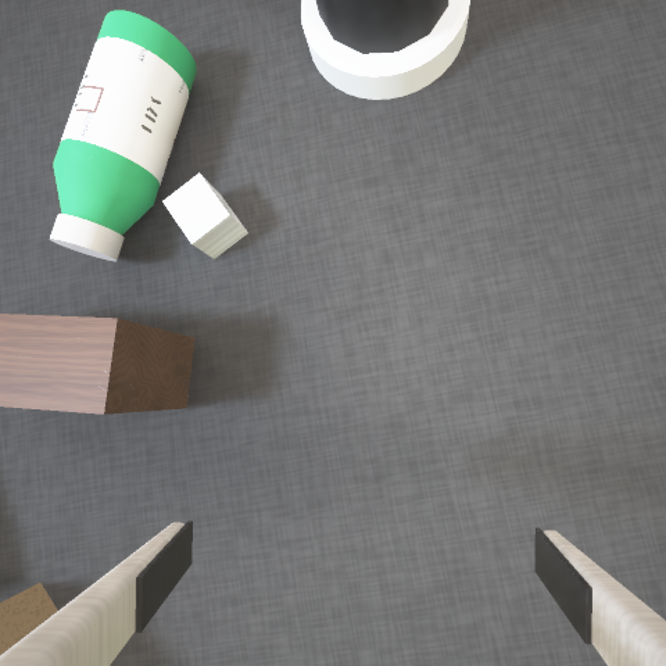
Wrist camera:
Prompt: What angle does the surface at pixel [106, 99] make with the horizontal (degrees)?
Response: approx. 16 degrees

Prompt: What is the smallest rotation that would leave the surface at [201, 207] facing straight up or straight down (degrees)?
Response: approx. 0 degrees

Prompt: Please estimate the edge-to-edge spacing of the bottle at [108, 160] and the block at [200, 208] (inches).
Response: approx. 0.4 in

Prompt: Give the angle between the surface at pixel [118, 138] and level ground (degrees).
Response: approx. 41 degrees

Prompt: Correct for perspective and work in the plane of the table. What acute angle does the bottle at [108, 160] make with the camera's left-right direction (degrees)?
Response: approx. 75 degrees

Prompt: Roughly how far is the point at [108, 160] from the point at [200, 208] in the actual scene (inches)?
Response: approx. 1.8 in

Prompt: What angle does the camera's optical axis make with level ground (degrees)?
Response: approx. 76 degrees

